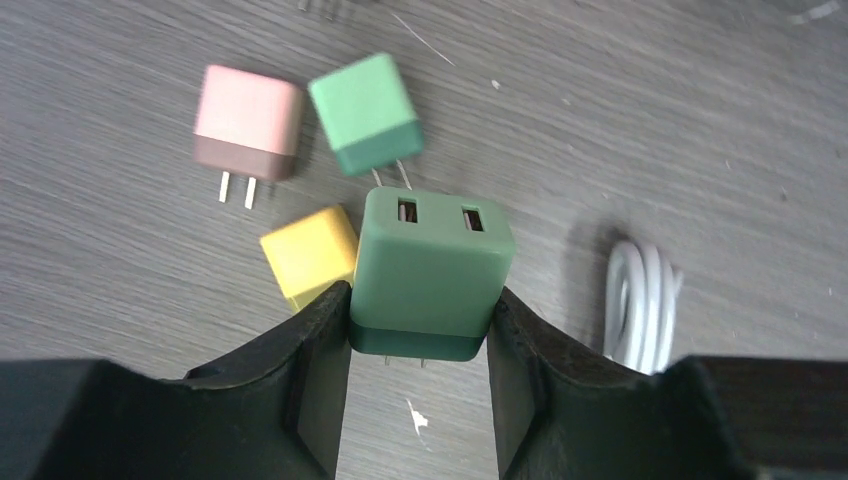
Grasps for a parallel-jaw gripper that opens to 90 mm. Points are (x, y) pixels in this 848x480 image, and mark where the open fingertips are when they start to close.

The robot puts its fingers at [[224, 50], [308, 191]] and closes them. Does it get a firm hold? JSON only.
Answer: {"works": true}

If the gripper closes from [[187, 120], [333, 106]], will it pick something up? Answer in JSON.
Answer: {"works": false, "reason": "blocked"}

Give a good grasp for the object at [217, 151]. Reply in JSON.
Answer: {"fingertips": [[215, 61], [286, 198]]}

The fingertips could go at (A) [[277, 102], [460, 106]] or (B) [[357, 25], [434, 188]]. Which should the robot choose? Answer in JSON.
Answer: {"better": "B", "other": "blocked"}

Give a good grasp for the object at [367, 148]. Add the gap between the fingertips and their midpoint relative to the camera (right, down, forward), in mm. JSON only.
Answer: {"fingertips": [[360, 190], [393, 47]], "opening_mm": 69, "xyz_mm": [-23, -59, 209]}

